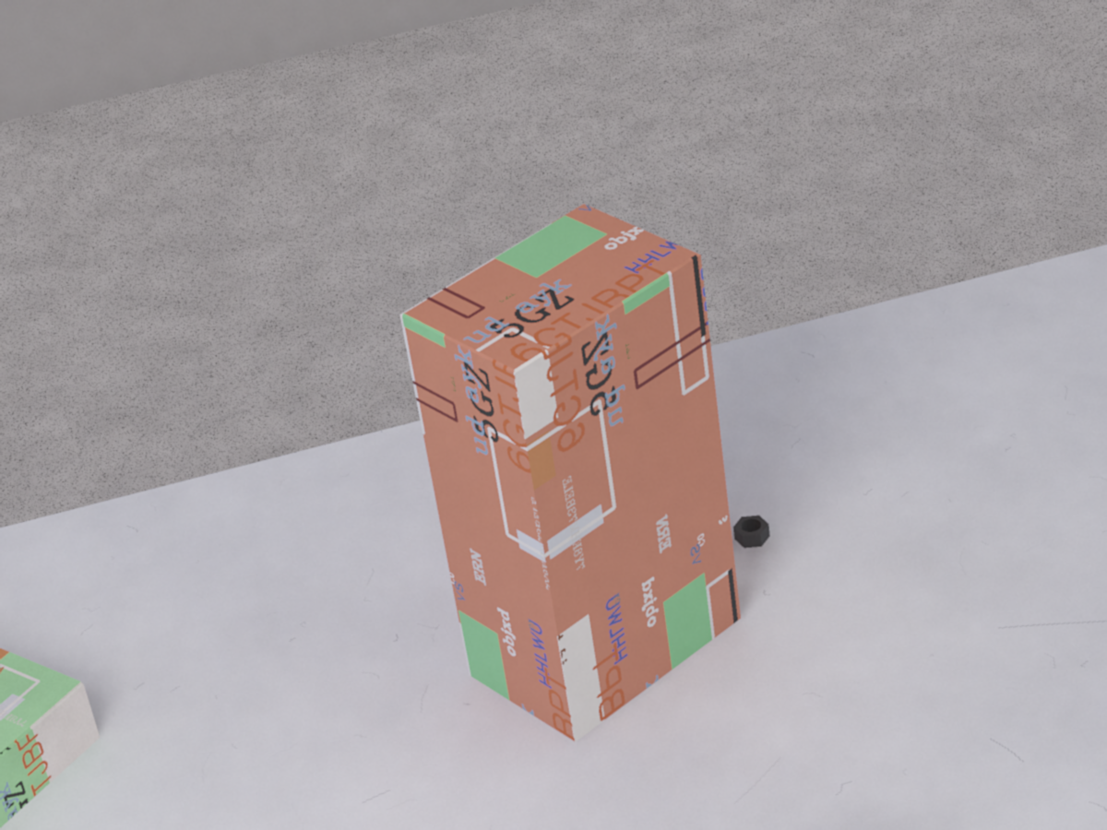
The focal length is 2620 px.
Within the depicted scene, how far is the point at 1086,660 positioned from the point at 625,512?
0.19 metres

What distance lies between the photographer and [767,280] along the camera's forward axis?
280.1 cm

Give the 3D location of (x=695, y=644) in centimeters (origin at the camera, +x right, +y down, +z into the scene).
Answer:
(5.5, 9.0, 102.5)

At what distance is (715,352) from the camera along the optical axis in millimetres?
1195

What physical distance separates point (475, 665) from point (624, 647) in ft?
0.22

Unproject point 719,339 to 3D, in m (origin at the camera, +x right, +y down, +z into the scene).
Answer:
(0.172, -0.078, 2.721)

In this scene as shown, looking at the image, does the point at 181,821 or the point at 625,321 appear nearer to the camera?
the point at 625,321

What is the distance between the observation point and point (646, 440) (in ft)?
3.14

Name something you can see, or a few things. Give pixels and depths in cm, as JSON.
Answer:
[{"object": "box", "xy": [577, 465], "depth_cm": 93.6}]

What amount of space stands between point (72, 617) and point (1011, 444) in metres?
0.40

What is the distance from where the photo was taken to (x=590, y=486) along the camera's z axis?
946 mm

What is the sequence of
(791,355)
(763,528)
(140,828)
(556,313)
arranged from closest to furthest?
1. (556,313)
2. (140,828)
3. (763,528)
4. (791,355)

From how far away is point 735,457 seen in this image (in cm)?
112.9

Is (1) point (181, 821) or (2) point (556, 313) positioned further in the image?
(1) point (181, 821)

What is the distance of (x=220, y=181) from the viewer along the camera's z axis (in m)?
3.13

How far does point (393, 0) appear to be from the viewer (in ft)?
11.02

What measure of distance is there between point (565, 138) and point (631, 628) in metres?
2.15

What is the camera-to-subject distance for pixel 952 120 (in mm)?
3026
